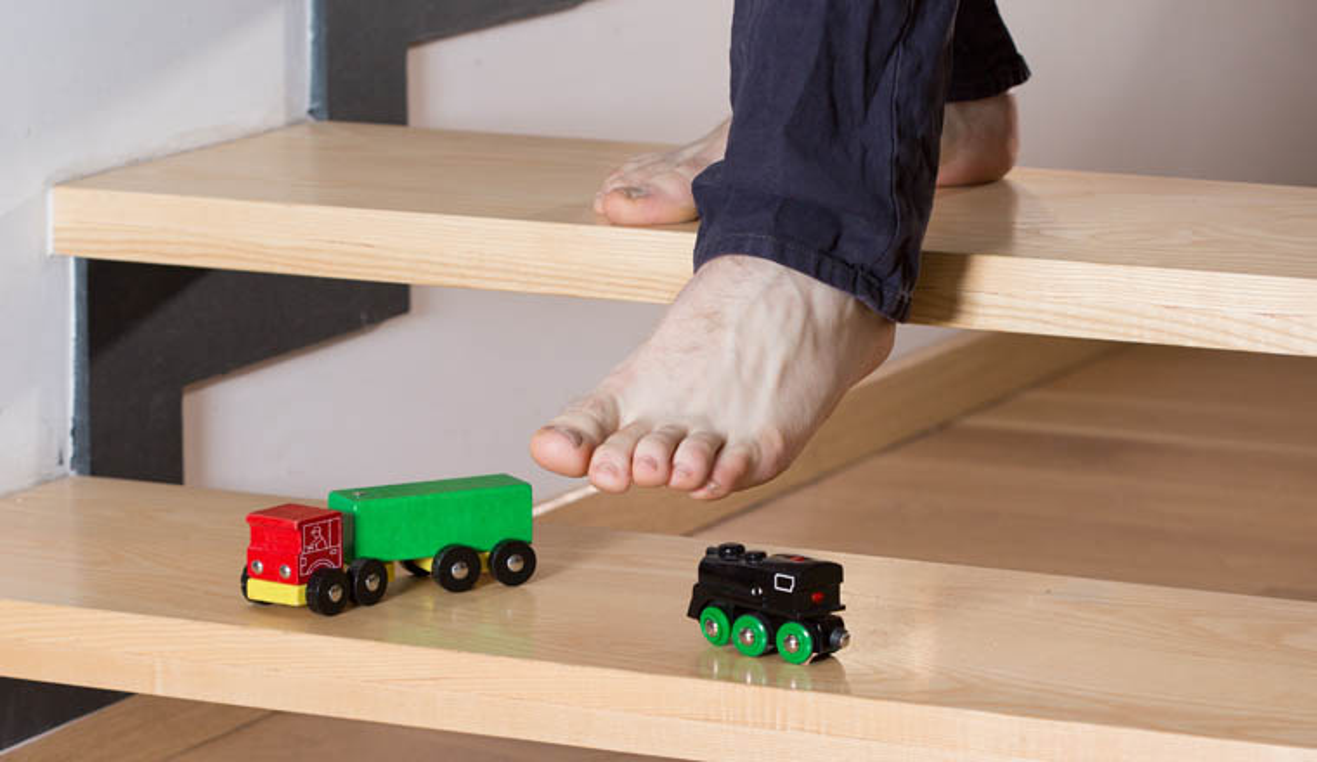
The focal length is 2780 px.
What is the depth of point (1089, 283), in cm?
157.3
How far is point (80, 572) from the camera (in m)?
1.547
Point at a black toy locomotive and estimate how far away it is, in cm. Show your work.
Position in the image: (770, 603)
Opposite edges: (695, 586), (844, 624)
Span in the image = sqrt((844 - 695)^2 + (624 - 586)^2) = 154 px
Physical span ≈ 7.8 cm
Distance = focal length * physical span / span in the image = 2780 * 7.8 / 154 = 140.8 cm
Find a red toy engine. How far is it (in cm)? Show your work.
Position in the image: (293, 542)
Opposite edges: (248, 555), (342, 530)
Span in the image = sqrt((342 - 248)^2 + (555 - 530)^2) = 97 px
Physical span ≈ 5.0 cm
Distance = focal length * physical span / span in the image = 2780 * 5.0 / 97 = 143.3 cm
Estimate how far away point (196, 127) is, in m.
1.918
